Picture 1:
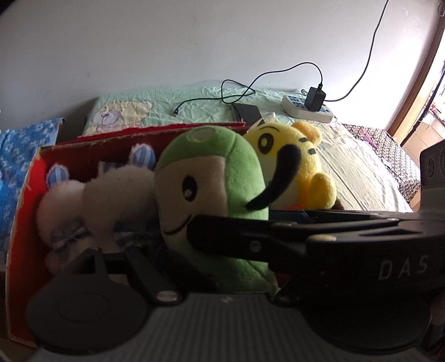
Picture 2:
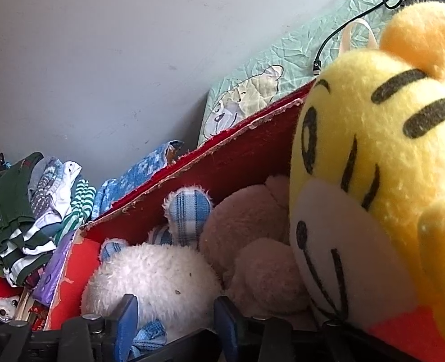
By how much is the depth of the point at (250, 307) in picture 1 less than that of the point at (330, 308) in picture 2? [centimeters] 3.8cm
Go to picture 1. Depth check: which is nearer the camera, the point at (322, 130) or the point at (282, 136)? the point at (282, 136)
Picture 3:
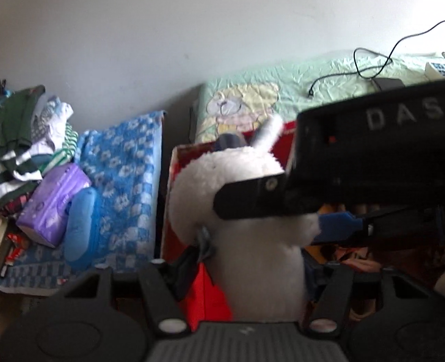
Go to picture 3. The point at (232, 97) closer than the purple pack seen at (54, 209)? no
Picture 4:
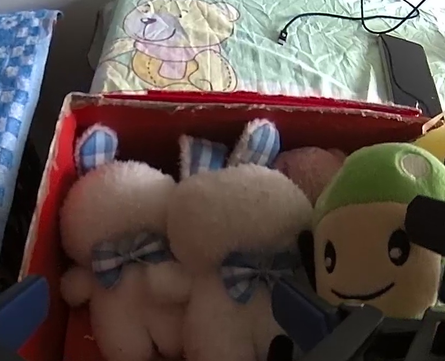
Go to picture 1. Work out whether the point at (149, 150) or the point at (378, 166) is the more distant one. the point at (378, 166)
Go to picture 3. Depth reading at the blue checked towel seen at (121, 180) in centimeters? 44.0cm
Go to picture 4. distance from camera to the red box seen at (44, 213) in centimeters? 19.1cm
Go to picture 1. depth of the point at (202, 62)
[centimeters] 51.2cm
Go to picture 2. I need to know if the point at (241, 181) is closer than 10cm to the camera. no
